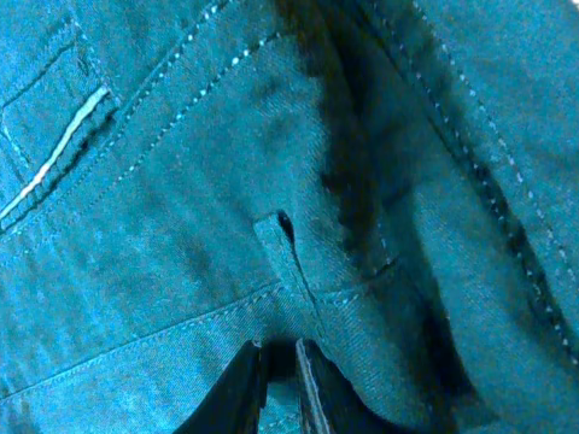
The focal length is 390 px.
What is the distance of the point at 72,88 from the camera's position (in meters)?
0.132

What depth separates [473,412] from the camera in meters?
0.088

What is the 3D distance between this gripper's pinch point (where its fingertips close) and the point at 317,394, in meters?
0.029

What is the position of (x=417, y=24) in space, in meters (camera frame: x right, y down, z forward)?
(0.027, -0.041, 0.083)

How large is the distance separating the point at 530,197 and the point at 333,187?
41 millimetres

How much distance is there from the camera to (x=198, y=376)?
118 millimetres

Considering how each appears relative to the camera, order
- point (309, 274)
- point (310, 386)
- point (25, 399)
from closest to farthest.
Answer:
point (310, 386) → point (309, 274) → point (25, 399)

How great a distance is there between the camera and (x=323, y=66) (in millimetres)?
92

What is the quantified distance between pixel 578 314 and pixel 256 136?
0.081 metres

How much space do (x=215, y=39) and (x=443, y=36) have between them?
0.056 m

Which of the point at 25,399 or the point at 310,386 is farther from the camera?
the point at 25,399

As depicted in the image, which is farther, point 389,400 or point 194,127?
point 194,127

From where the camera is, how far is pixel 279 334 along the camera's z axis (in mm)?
104

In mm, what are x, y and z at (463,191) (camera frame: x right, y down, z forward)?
(39, -6, 87)

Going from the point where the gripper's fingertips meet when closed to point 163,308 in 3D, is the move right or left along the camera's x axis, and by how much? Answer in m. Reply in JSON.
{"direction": "left", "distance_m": 0.038}

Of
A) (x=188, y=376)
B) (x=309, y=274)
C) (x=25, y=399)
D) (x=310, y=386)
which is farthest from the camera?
(x=25, y=399)

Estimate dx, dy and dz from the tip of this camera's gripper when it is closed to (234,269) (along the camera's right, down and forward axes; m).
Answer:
(-0.014, -0.019, 0.017)

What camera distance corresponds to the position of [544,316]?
0.081 metres

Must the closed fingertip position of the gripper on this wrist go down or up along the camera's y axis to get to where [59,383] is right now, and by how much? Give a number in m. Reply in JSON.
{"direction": "down", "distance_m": 0.027}

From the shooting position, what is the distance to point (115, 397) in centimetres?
13.2

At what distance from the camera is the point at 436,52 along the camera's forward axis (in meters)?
0.086

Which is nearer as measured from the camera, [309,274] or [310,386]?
[310,386]

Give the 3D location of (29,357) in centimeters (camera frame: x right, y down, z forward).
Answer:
(-10.1, 5.5, 14.9)

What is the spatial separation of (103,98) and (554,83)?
124 millimetres

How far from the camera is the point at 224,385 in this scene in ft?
0.223

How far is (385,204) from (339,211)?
1.2cm

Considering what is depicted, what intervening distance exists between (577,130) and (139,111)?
4.42 inches
